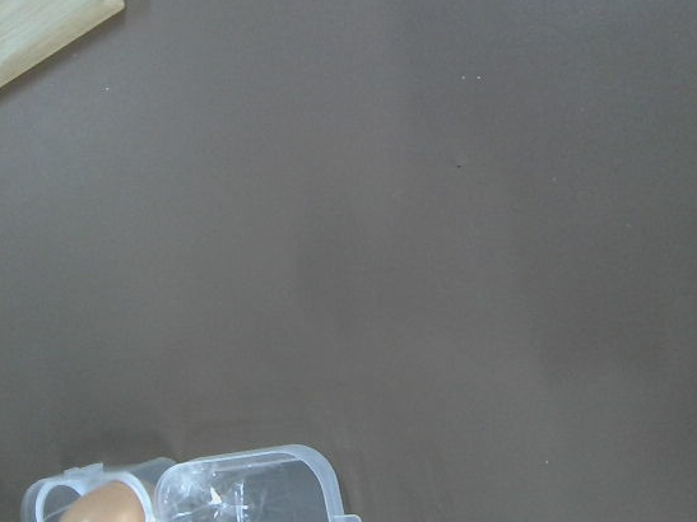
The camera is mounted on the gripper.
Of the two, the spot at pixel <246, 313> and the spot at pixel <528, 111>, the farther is the spot at pixel <246, 313>.
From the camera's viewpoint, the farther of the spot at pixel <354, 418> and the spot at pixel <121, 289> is the spot at pixel <121, 289>.
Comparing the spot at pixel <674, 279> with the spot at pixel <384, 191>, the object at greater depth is the spot at pixel <384, 191>.
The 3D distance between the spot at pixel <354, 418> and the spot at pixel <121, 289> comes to 173mm.
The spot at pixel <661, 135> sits 238mm from the camera.
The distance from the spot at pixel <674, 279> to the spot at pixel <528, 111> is 95mm.
